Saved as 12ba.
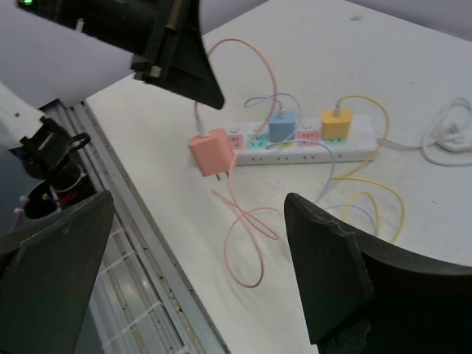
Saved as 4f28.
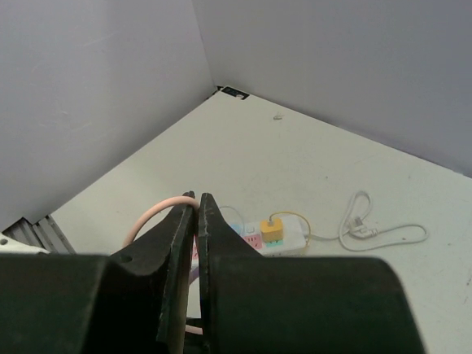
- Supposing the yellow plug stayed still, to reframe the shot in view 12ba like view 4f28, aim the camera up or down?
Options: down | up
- up
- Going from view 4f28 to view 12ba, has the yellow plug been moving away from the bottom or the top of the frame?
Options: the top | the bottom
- the bottom
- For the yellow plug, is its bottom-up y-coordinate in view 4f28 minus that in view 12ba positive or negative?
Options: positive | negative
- negative
